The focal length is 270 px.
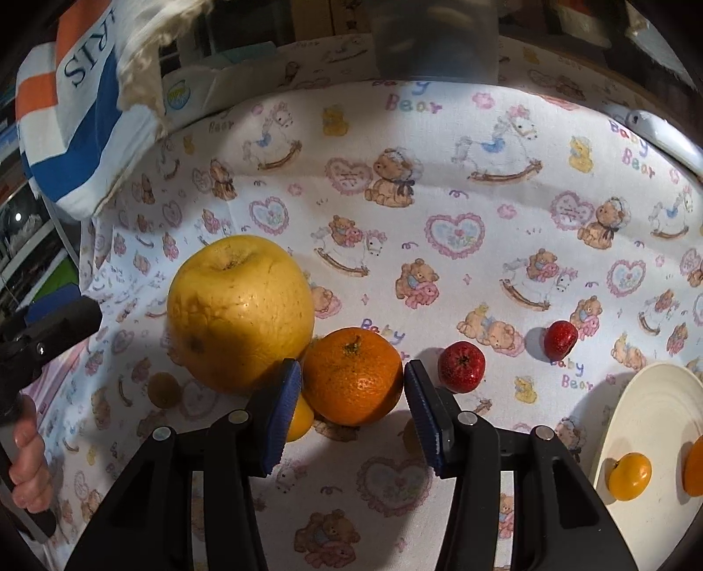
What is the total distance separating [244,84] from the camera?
0.154 metres

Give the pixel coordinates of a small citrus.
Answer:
[629, 477]

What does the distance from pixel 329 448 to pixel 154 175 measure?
28.3cm

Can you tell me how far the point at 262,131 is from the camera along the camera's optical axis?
13.8 centimetres

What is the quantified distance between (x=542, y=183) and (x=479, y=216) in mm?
43

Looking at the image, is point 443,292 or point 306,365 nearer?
point 306,365

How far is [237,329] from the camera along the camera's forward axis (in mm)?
110

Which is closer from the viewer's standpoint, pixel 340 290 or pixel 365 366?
pixel 365 366

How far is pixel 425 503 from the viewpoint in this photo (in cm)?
9.5

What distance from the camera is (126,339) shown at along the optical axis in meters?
0.189

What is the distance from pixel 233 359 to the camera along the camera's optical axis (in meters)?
0.112

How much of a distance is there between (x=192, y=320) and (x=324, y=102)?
0.130 m

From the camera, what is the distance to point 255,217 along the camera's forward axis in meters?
0.193

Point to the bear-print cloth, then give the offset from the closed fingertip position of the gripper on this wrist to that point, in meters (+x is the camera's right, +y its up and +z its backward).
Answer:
(440,198), offset (0.048, 0.091, -0.008)

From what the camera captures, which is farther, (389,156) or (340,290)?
(340,290)

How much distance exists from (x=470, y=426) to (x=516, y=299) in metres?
0.119

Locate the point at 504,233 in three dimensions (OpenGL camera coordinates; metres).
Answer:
(0.088, 0.036, -0.134)

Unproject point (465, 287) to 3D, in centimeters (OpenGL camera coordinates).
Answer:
(7.5, 0.6, -16.6)

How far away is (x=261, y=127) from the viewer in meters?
0.137
